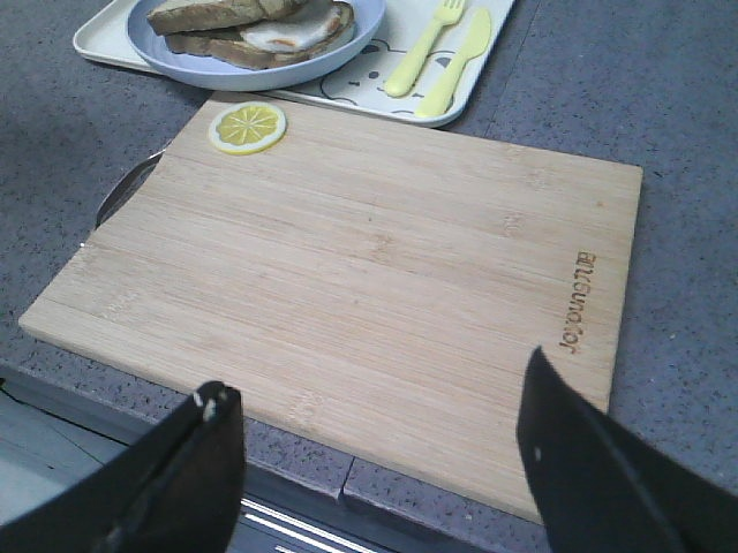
Of the two, the spot at pixel (144, 125) and the spot at pixel (587, 206), which is closest to the camera? Format: JSON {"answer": "spot at pixel (587, 206)"}
Looking at this photo, would you say the spot at pixel (117, 45) is nearer to the camera than the spot at pixel (570, 248)? Format: JSON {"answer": false}
The spot at pixel (38, 59) vs the spot at pixel (250, 495), which is nearer the lens? Format: JSON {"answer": "spot at pixel (250, 495)"}
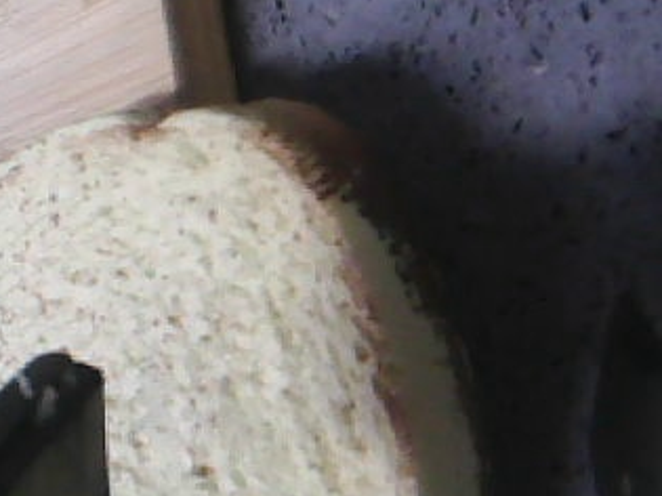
Of the two, the spot at pixel (574, 85) and the spot at pixel (53, 179), which is closest to the camera? Format: JSON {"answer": "spot at pixel (574, 85)"}
Looking at this photo, would you say the spot at pixel (635, 89) is nearer to the camera than the spot at pixel (387, 70)? Format: JSON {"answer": true}
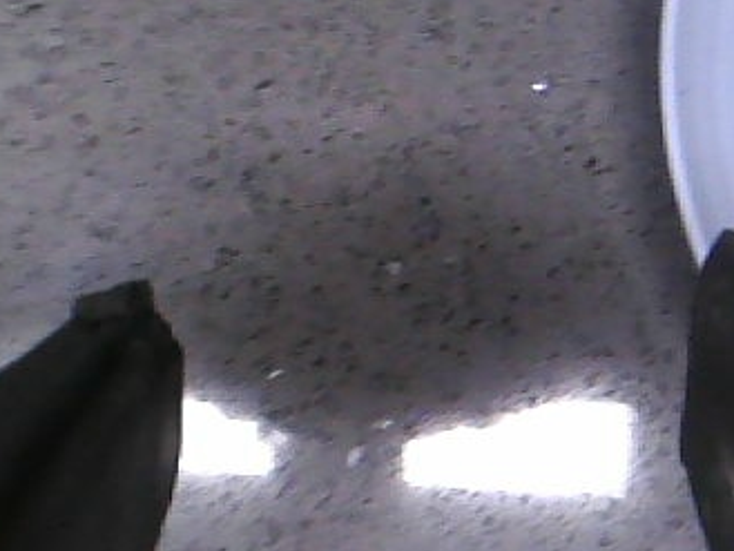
Of the two, the spot at pixel (130, 467) and the spot at pixel (690, 291), which is closest to the camera? Format: JSON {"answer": "spot at pixel (130, 467)"}
